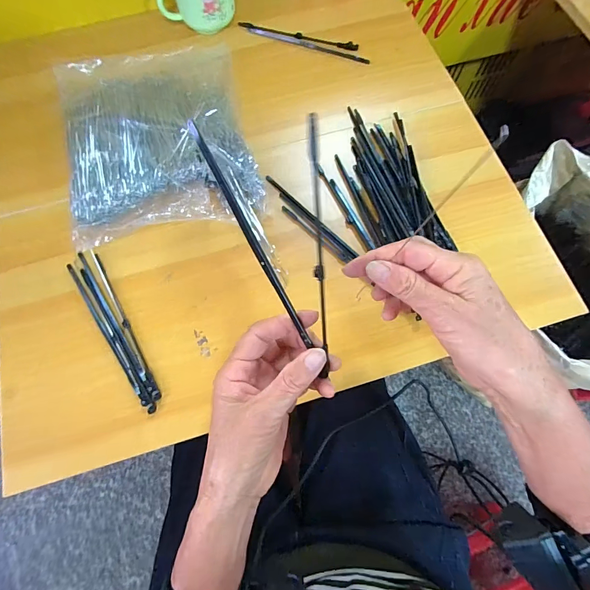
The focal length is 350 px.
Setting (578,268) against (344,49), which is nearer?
(344,49)

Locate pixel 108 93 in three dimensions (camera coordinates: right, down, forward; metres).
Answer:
(-0.221, -0.240, 0.412)

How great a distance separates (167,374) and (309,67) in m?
0.429

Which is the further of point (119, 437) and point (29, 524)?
point (29, 524)

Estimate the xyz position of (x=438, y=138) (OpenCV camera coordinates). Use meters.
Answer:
(0.174, -0.189, 0.419)

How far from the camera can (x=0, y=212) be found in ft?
1.319

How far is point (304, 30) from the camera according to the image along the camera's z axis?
49.0 centimetres

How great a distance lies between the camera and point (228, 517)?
0.760 feet

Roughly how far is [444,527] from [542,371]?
312 mm

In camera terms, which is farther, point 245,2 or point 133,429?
point 245,2

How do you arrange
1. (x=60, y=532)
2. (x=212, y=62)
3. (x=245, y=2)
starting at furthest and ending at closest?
(x=60, y=532)
(x=245, y=2)
(x=212, y=62)

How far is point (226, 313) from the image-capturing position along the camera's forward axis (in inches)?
14.25

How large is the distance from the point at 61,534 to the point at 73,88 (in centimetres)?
86.7

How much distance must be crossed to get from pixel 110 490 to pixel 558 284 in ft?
3.020

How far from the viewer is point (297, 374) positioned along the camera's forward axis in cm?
24.1

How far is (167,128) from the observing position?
0.405 meters

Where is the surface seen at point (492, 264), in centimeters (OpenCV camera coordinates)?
(21.6, -3.3, 38.0)

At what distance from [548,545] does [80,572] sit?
0.903 m

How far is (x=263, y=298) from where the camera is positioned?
0.362 meters

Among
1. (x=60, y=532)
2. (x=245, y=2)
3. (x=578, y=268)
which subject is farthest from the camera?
(x=60, y=532)

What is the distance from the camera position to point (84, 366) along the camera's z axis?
349 millimetres

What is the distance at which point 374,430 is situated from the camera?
1.461 ft

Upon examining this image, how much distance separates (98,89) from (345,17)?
0.348 m
